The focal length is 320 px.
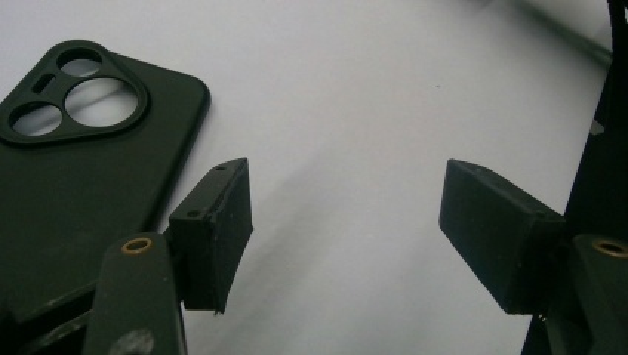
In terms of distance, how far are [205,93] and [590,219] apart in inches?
10.11

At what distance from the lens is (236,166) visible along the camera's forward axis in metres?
0.098

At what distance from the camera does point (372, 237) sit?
0.536ft

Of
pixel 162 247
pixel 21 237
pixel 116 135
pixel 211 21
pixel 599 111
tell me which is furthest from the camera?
pixel 599 111

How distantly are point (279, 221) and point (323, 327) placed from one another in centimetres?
5.1

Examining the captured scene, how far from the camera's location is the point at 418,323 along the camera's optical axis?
14.9cm

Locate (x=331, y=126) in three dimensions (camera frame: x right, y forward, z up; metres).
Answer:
(0.010, 0.190, 0.030)

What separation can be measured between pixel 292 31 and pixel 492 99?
0.157 meters

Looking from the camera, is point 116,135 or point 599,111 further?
point 599,111

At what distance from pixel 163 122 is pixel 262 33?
0.326 ft

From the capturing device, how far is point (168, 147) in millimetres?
146

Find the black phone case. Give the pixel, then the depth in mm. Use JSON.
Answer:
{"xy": [82, 184], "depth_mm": 129}

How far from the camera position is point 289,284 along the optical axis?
0.466 ft

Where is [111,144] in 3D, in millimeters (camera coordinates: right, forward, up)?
(-88, 139, 15)

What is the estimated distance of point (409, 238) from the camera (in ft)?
0.553

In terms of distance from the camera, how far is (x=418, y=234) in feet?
0.562

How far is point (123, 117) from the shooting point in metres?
0.159
